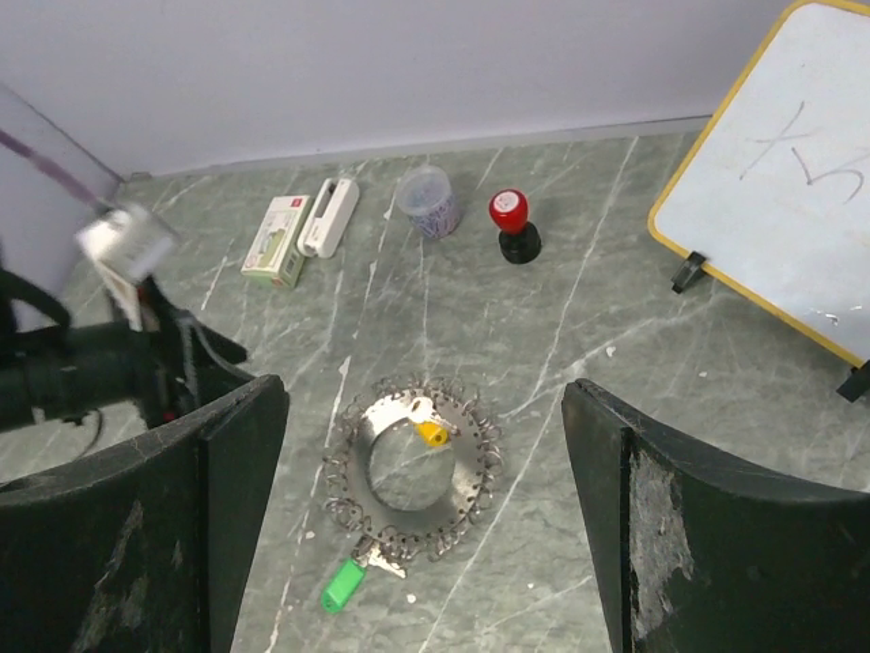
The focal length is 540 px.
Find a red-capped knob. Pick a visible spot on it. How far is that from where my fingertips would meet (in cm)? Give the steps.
Where the fingertips would meet: pixel (433, 383), depth ~ 14.9 cm
Red-capped knob: pixel (509, 207), depth ~ 48.7 cm
Forward = object depth - fingertip depth = 48.7 - 14.9 = 33.8 cm
Right of the fingertips ~ 6.1 cm
Down from the fingertips ~ -12.2 cm
Straight-line distance = sqrt(forward**2 + right**2 + down**2) = sqrt(33.8**2 + 6.1**2 + (-12.2)**2) = 36.4 cm
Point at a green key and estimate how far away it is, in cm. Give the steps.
Location: (348, 577)
Opposite edges: (326, 610), (357, 564)
Apparent size = sqrt((357 - 326)**2 + (610 - 564)**2) = 55 px
True size ~ 4.5 cm
Distance = focal length * true size / apparent size = 540 * 4.5 / 55 = 44.2 cm
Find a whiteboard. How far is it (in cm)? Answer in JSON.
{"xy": [768, 196], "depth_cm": 42.1}
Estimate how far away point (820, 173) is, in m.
0.399
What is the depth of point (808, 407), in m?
0.405
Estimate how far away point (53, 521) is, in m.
0.061
